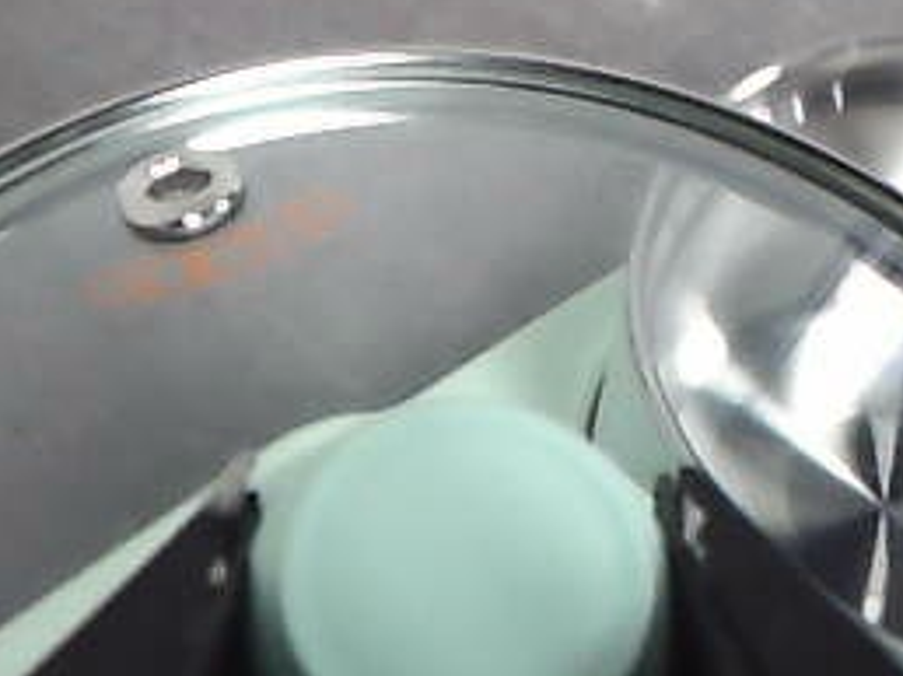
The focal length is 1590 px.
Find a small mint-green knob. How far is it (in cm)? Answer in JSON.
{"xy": [460, 600], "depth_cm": 10.6}
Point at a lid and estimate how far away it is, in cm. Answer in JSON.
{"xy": [344, 267], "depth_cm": 17.5}
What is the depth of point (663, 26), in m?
0.558
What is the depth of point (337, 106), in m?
0.179
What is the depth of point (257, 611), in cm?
10.7
